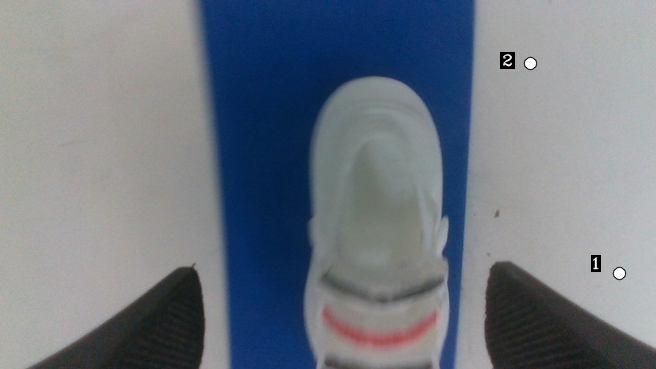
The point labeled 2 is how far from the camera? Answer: Looks like 16.9 cm.
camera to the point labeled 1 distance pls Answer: The camera is 18.6 cm from the point labeled 1.
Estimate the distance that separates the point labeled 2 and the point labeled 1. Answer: I get 9.2 cm.
